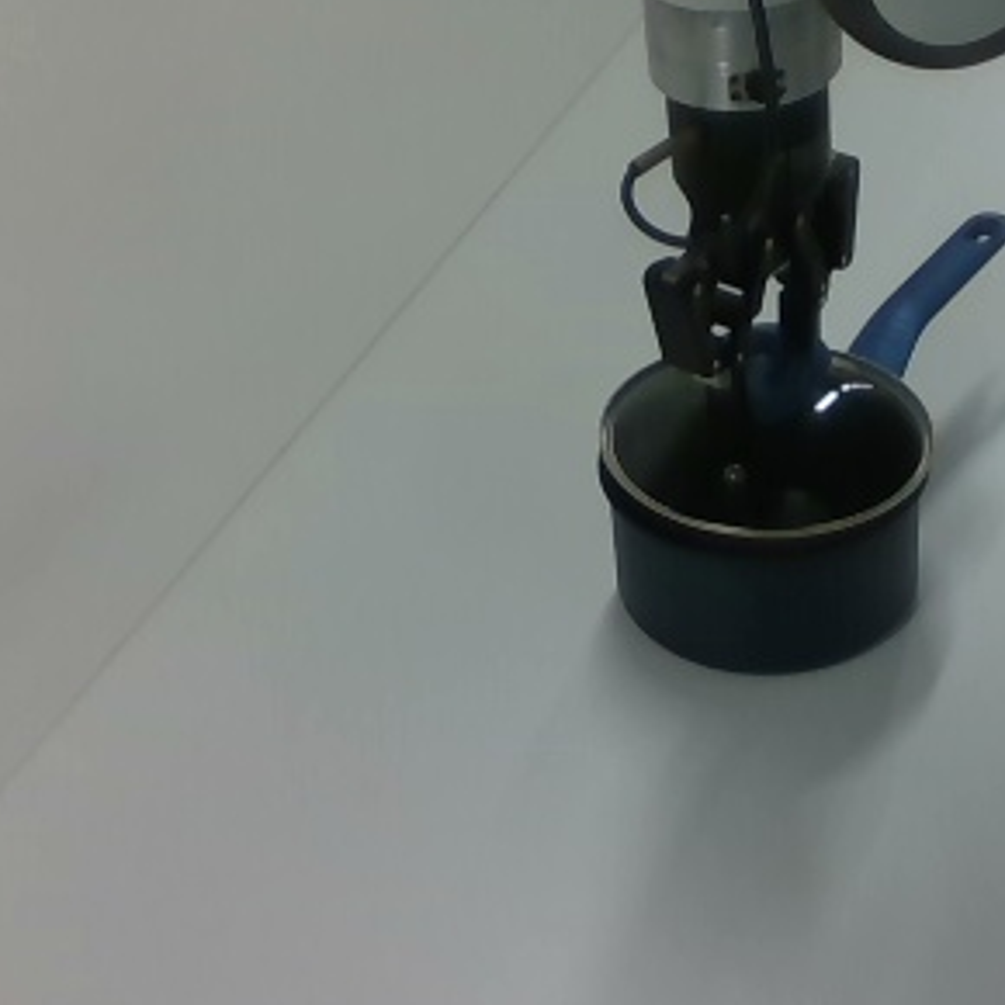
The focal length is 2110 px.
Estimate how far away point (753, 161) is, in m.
0.93
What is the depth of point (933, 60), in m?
0.82
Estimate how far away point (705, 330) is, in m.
0.97
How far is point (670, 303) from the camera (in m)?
0.96
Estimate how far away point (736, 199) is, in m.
0.95
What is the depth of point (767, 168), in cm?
93.6
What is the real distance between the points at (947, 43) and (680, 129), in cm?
17.7
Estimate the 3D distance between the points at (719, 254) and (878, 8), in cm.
19.7
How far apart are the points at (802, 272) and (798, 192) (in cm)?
8.1
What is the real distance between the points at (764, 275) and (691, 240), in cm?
4.1
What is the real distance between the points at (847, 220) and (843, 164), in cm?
2.9
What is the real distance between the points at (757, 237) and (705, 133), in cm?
6.1
